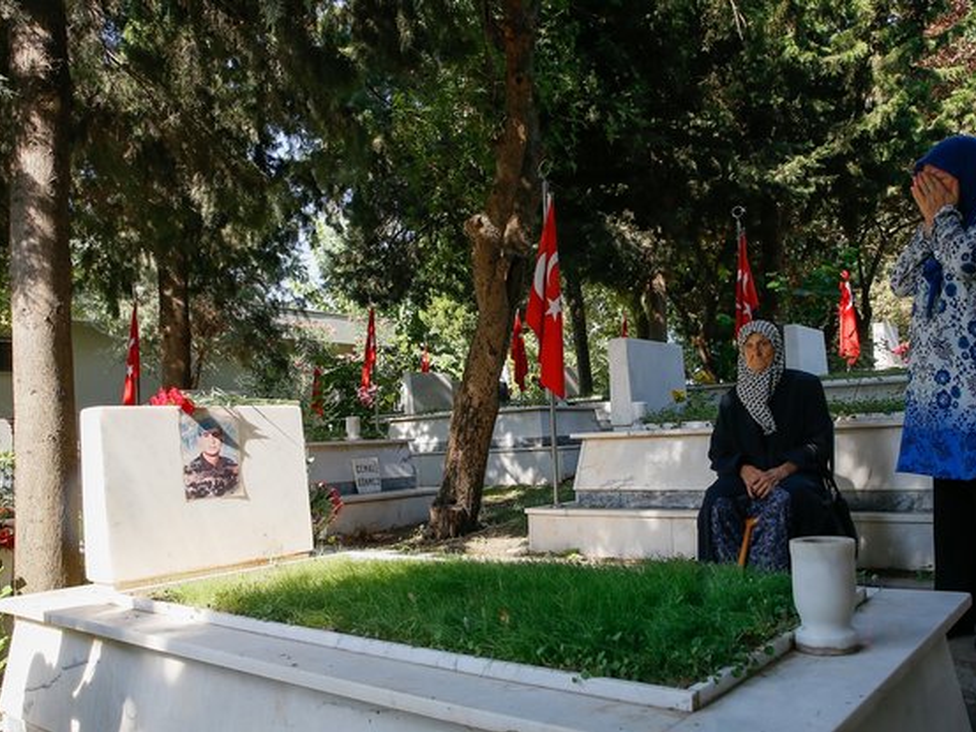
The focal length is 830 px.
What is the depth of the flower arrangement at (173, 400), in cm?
421.9
